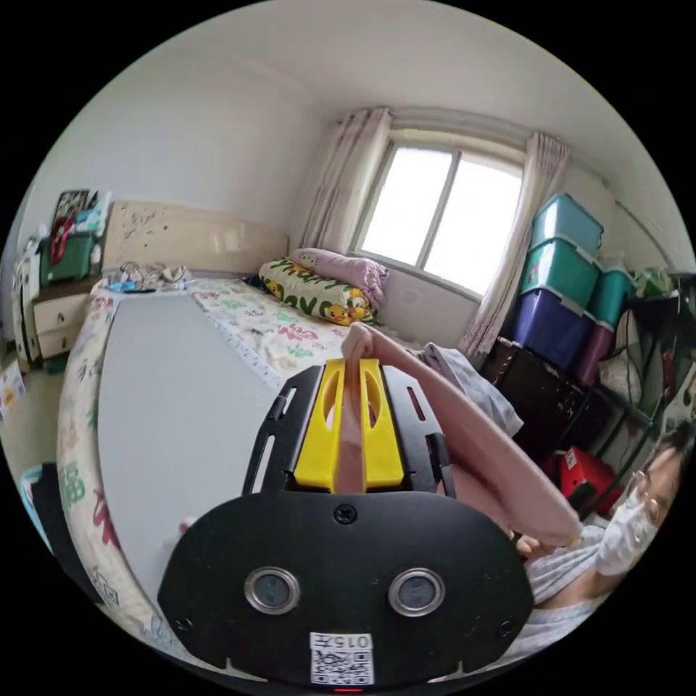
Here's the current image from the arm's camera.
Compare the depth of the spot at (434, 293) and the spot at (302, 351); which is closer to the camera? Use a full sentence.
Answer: Depth-wise, of the spot at (434, 293) and the spot at (302, 351), the nearer is the spot at (302, 351).
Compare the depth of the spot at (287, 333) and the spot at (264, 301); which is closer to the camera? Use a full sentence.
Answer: Depth-wise, of the spot at (287, 333) and the spot at (264, 301), the nearer is the spot at (287, 333).
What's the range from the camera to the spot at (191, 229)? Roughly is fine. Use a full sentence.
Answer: From the lens, the spot at (191, 229) is about 5 feet away.
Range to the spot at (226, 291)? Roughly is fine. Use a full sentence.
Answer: Seen from the camera, the spot at (226, 291) lies at a depth of 5 feet.
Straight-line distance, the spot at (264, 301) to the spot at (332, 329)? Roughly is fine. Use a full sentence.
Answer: Between the spot at (264, 301) and the spot at (332, 329), the distance is 2 feet.
